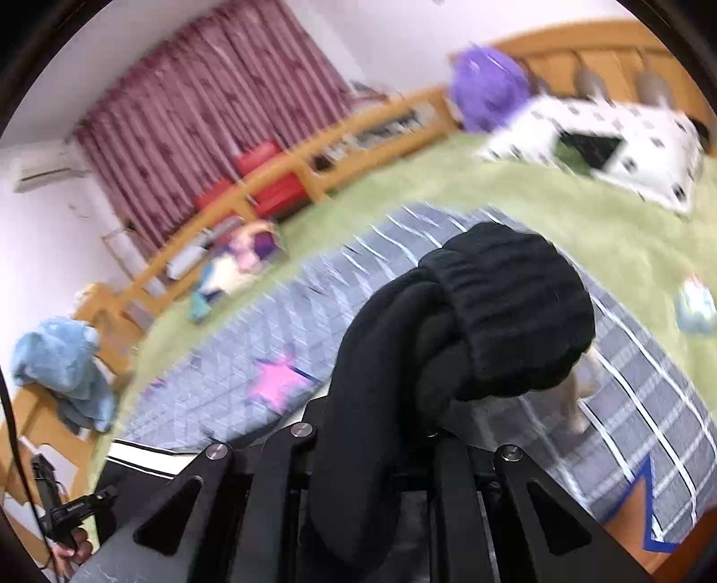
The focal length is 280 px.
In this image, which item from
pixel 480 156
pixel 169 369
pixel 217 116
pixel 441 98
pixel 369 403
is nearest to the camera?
pixel 369 403

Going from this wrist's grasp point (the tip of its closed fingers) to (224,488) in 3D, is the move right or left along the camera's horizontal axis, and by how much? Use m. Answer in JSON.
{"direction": "left", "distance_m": 0.037}

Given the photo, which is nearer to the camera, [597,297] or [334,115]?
[597,297]

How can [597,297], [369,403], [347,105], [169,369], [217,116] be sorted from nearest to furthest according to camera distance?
[369,403] → [597,297] → [169,369] → [217,116] → [347,105]

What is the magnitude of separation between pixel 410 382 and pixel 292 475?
4.4 cm

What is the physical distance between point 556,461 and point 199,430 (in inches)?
18.59

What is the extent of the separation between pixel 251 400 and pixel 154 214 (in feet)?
8.86

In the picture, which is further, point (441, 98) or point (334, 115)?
point (334, 115)

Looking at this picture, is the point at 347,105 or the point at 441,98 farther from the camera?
the point at 347,105

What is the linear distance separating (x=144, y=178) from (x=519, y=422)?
3040 millimetres

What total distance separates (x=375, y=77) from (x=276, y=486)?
8.610ft

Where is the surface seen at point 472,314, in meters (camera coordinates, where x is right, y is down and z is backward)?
(0.033, 0.004, -0.080)

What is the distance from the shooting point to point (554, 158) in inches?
19.14

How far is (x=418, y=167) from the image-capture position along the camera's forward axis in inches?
35.27

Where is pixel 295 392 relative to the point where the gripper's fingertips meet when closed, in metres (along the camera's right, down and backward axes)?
(-0.092, 0.081, -0.215)

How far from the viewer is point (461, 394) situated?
79 mm

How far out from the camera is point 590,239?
28.9 centimetres

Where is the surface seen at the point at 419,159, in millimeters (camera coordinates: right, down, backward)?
(212, -554, -952)

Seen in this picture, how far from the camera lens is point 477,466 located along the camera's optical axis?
0.214 ft

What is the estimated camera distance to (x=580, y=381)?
0.581ft

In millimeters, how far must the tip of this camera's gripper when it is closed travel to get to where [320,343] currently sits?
272

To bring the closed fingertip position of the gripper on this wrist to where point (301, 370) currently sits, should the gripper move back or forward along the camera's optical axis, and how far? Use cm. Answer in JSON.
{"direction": "forward", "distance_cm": 24.0}

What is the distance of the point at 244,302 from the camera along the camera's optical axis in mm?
678

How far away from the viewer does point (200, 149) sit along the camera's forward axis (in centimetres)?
187.0

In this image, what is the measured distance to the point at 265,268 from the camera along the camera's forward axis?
758 millimetres

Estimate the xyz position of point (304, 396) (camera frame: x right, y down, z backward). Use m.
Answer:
(-0.076, 0.119, -0.333)

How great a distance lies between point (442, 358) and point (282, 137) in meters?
2.59
